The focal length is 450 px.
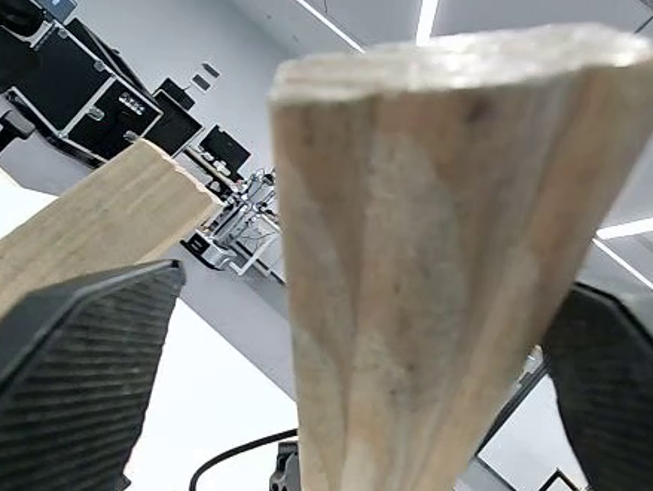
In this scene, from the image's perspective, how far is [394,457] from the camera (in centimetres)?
8.4

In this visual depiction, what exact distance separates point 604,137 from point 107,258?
18.0 centimetres

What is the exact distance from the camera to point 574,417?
2.64 inches

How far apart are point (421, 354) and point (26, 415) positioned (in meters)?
0.05

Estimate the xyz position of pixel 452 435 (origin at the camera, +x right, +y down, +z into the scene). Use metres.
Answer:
(0.023, 0.035, 0.082)

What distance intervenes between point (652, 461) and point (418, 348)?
0.03m

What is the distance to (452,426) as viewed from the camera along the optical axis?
0.08 metres

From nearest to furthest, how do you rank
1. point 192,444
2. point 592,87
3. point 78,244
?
point 592,87, point 78,244, point 192,444

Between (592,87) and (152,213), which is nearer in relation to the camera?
(592,87)

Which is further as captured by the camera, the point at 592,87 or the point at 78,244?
the point at 78,244

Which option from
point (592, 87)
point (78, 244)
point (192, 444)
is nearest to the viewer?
point (592, 87)

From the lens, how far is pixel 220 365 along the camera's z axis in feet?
2.25

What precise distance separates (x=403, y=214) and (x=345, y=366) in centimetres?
3.0

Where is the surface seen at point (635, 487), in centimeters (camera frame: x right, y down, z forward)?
(3.8, 3.0, 5.4)

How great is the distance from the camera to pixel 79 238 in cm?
18.6

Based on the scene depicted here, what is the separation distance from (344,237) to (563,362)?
0.04 meters

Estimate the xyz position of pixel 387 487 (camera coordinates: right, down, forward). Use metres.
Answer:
(0.012, 0.048, 0.090)

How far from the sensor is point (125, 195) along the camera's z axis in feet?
0.64

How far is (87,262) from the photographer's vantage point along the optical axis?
18.3 cm

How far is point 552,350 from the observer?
7.2cm

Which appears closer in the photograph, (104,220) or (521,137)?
(521,137)

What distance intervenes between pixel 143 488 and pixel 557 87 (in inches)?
16.91

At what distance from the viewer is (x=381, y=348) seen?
6.9 centimetres
